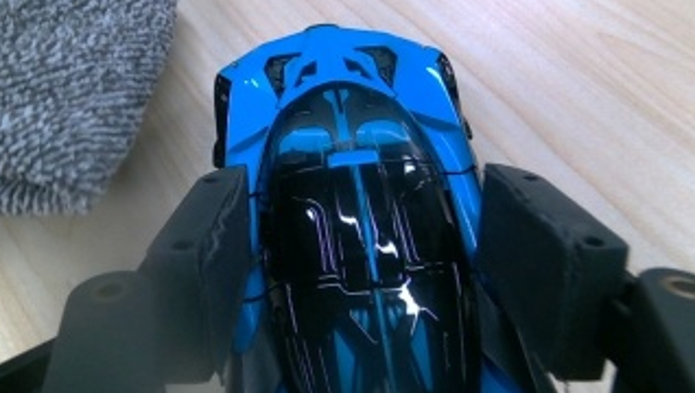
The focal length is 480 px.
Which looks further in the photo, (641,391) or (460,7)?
(460,7)

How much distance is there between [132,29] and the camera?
0.390 feet

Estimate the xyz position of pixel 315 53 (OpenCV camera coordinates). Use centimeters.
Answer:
(-0.9, -4.2, 13.8)

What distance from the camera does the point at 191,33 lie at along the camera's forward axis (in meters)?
0.167

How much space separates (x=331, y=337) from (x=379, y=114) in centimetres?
6.3

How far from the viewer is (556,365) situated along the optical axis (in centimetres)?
7.3

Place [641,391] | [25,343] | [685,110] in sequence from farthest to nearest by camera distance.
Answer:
[685,110]
[25,343]
[641,391]

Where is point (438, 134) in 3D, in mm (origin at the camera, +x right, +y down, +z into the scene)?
(22, -16, 118)

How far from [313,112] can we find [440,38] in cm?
7.1

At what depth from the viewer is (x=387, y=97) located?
0.127m

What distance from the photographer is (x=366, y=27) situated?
0.171 metres

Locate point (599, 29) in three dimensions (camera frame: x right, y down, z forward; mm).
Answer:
(91, -60, 172)

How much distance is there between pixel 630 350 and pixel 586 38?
0.457 ft

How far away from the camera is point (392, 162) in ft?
0.347

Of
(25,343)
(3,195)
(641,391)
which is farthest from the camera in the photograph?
(25,343)

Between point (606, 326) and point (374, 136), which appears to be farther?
point (374, 136)

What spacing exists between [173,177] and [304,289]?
77mm

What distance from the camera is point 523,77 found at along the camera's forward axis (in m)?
0.161

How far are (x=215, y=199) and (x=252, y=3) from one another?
12.1 centimetres

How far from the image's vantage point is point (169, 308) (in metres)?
0.064

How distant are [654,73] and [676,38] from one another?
21 mm

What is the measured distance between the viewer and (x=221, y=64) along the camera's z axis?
0.161 metres

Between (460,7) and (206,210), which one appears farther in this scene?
(460,7)
